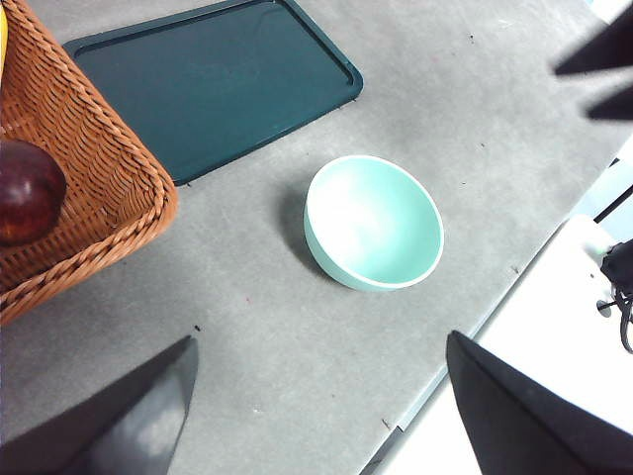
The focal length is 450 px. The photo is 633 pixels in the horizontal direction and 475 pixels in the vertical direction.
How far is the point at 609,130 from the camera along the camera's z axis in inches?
25.83

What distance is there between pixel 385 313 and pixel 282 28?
33.3cm

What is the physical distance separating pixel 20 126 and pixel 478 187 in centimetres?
43.3

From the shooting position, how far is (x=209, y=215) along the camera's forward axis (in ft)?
1.22

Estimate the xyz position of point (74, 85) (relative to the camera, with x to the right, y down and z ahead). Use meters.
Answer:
(-0.173, -0.106, 0.313)

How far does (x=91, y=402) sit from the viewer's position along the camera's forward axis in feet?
0.28

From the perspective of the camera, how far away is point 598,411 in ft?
1.38

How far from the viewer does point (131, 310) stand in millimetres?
318

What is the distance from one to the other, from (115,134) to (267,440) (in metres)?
0.23

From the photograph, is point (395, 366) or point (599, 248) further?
point (599, 248)

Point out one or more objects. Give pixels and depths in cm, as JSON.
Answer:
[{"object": "dark flat tray", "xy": [213, 83], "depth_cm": 43.1}, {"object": "plum", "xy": [29, 193], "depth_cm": 26.9}]

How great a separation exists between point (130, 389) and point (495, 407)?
75mm

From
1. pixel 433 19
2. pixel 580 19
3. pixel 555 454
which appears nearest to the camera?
pixel 555 454

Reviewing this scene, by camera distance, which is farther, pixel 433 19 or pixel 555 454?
pixel 433 19

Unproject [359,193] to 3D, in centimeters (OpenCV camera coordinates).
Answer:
(3.4, -4.3, 43.0)

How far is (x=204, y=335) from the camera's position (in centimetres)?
32.8

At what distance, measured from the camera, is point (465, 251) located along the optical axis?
45.3 cm

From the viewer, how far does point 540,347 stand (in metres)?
0.43
